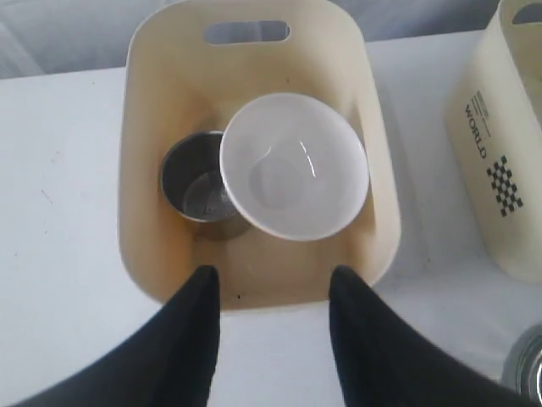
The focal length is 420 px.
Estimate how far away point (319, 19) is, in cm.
34.7
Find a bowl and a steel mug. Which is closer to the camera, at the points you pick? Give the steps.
Bowl: at (294, 165), depth ≈ 32.4 cm
Steel mug: at (196, 181), depth ≈ 41.4 cm
Comparison: 32.4 < 41.4
Answer: bowl
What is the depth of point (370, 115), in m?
0.303
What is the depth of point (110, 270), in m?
0.393
